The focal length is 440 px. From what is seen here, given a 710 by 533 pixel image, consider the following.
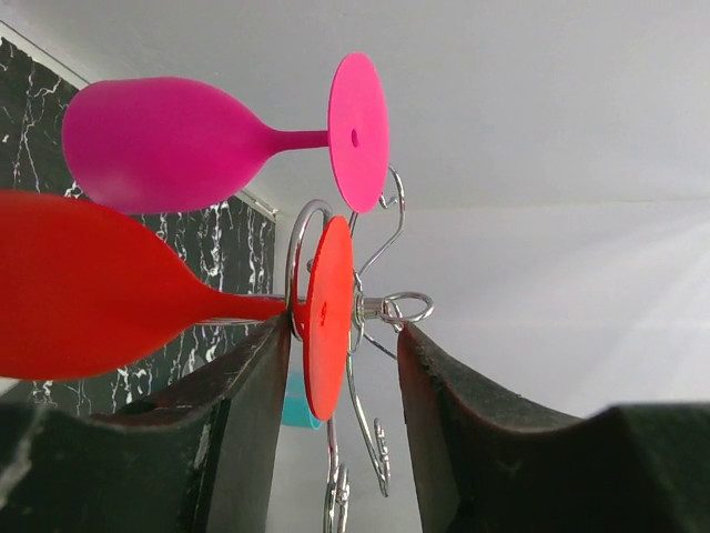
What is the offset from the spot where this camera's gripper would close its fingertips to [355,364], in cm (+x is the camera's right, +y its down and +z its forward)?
(2.0, 18.4, 77.9)

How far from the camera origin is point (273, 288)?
949 mm

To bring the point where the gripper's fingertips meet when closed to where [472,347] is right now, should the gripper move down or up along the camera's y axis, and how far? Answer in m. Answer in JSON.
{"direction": "down", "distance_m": 0.135}

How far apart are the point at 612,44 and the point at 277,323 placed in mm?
495

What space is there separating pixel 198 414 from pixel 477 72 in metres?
0.528

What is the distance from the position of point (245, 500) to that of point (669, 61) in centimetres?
59.3

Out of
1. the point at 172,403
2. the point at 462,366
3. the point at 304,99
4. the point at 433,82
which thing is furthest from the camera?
the point at 304,99

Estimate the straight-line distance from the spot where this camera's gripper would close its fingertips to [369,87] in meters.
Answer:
0.134

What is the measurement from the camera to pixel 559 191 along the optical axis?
2.733 ft

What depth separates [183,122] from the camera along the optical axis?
22.5 cm

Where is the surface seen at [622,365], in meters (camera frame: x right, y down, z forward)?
(0.503, 0.175, 0.783)

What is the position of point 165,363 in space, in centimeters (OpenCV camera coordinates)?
(-24.5, 12.7, 58.5)

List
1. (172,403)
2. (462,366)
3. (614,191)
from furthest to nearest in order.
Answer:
1. (614,191)
2. (462,366)
3. (172,403)

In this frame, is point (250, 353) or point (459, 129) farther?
point (459, 129)

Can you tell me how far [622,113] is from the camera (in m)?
0.566

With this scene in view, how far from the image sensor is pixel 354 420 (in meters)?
0.911

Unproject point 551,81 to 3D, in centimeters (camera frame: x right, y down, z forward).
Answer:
(24.2, -22.2, 50.9)

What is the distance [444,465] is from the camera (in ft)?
0.261

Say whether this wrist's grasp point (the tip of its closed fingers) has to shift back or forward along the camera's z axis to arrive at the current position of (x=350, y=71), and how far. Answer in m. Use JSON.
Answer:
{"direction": "forward", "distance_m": 0.052}

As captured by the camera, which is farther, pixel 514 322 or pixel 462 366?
pixel 514 322

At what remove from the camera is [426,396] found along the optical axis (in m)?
0.097

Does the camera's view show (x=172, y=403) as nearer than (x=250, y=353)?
Yes

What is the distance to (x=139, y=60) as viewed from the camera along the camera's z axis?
1.537ft

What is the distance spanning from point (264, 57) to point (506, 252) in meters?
0.623

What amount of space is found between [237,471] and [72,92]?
50.7 cm

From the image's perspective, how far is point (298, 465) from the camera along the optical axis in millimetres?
915

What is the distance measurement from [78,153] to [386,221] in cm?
77.5
